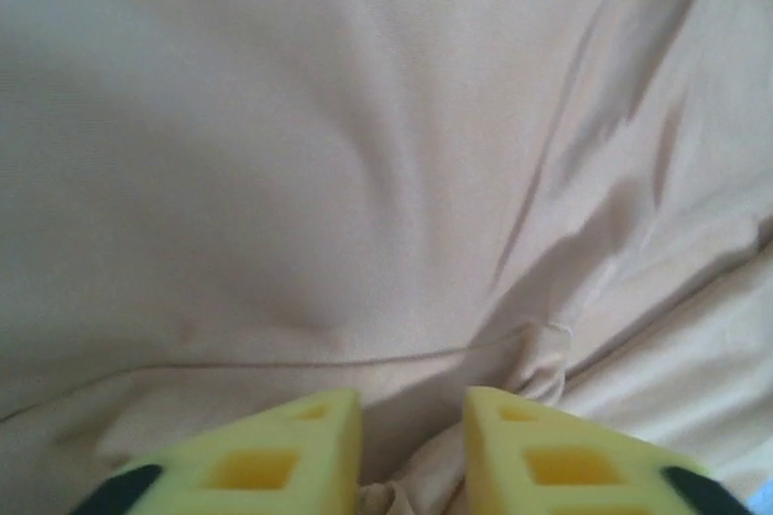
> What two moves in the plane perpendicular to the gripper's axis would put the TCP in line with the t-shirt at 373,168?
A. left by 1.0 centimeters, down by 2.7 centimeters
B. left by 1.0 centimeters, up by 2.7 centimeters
B.
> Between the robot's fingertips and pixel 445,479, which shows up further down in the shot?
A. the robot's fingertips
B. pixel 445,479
B.
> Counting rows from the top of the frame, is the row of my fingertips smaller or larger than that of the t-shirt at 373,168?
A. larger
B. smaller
A.
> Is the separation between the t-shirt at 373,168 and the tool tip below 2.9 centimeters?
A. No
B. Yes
A.
